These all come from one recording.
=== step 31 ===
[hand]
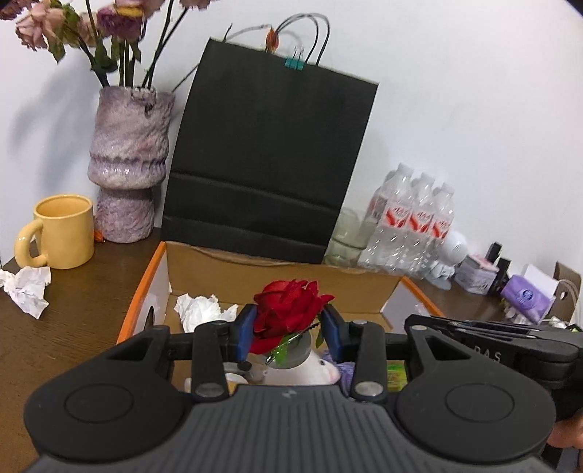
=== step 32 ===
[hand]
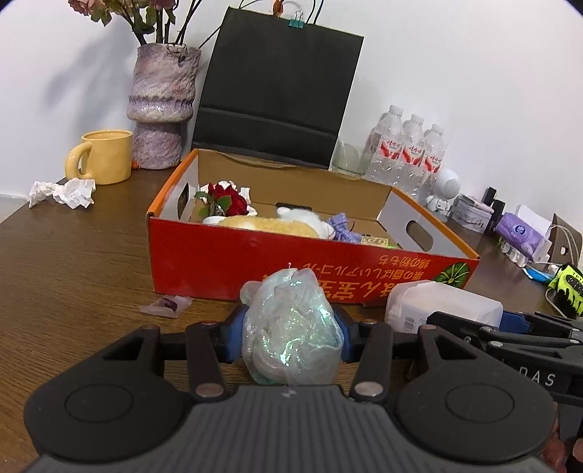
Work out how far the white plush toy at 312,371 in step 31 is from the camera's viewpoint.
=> 0.203 metres.
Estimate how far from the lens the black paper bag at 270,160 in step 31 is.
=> The black paper bag at 270,160 in step 31 sits about 0.361 metres away.
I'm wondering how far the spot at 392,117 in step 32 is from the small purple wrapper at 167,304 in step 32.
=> Just about 0.567 metres.
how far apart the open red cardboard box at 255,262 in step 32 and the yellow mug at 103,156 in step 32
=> 0.328 metres or so.
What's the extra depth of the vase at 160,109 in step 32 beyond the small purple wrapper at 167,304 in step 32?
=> Roughly 0.202 metres farther from the camera.
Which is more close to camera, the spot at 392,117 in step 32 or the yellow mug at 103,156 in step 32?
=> The yellow mug at 103,156 in step 32 sits closer.
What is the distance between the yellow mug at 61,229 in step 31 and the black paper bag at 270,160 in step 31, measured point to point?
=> Close to 0.295 metres.
